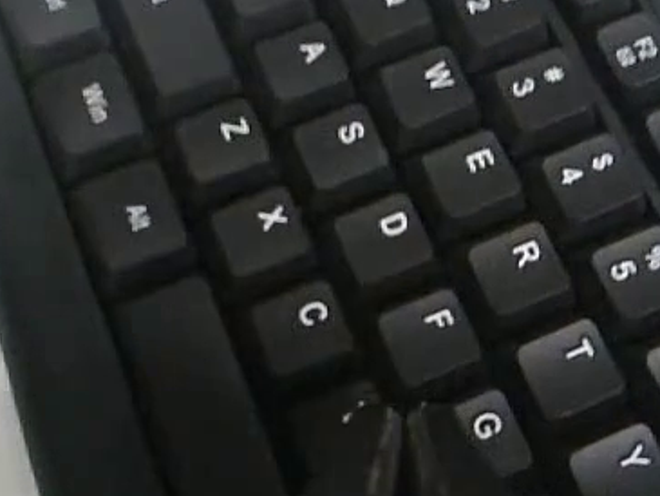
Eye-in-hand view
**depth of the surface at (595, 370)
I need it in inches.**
5.6

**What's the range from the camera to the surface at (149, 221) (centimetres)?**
15.9

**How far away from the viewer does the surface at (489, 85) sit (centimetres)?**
16.4

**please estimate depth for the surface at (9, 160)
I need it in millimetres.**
169

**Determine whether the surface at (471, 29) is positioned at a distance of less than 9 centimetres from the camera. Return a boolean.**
False

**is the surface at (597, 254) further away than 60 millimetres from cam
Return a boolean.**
True

